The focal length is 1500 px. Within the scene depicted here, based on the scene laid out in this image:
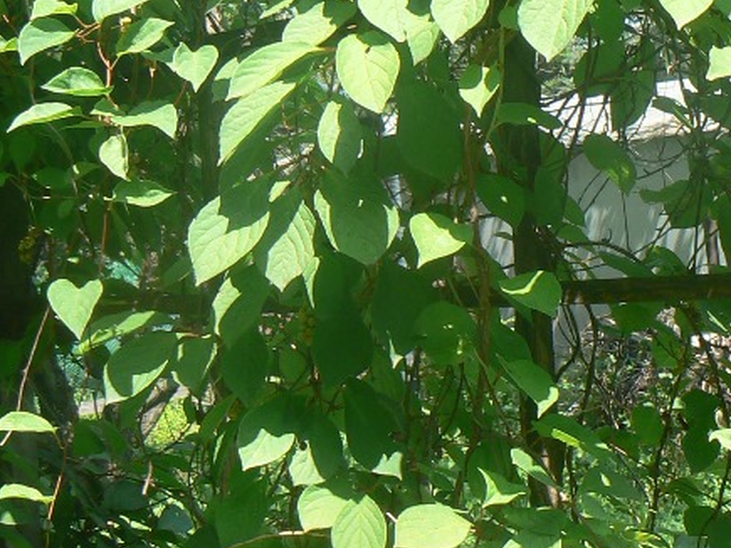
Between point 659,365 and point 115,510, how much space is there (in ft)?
2.68

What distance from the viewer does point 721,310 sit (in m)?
1.56

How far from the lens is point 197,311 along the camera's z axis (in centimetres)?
168

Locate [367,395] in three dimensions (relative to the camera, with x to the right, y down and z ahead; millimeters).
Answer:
(2, 116, 1422)

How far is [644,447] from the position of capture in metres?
1.66

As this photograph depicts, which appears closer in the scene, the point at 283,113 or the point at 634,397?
the point at 283,113

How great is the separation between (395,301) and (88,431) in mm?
565

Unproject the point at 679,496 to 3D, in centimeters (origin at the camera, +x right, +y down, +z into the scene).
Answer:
(35, 25, 164)

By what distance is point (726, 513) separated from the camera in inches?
59.7

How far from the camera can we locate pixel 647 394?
1.75m

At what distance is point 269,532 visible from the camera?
153cm

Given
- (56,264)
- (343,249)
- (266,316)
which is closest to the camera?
(343,249)

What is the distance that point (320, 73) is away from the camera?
4.72 ft

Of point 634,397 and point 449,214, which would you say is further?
point 634,397

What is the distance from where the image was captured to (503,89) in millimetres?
1513

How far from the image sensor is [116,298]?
5.75 ft

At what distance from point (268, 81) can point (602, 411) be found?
0.69 meters

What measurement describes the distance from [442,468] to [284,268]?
28cm

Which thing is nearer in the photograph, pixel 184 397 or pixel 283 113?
pixel 283 113

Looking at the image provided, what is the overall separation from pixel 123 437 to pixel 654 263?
0.67m

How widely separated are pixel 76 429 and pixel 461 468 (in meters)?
0.58

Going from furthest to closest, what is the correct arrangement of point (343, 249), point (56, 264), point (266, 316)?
point (56, 264)
point (266, 316)
point (343, 249)

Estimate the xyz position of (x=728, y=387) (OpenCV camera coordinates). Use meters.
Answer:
(0.42, 0.13, 1.71)
